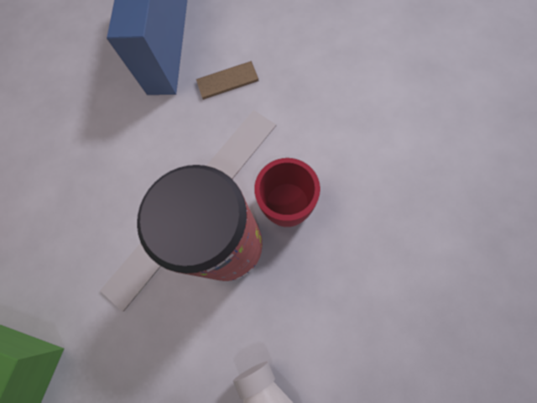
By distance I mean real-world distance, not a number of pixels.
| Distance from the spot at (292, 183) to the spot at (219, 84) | 13.9cm |
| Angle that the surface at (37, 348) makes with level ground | 90° |
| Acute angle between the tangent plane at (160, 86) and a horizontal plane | 90° |
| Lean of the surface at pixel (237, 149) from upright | 90° |
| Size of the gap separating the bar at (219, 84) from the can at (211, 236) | 13.0cm |
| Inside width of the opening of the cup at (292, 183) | 4.6cm |
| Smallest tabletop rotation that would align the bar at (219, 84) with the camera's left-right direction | 19° |
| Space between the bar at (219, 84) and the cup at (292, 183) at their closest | 11.8cm |
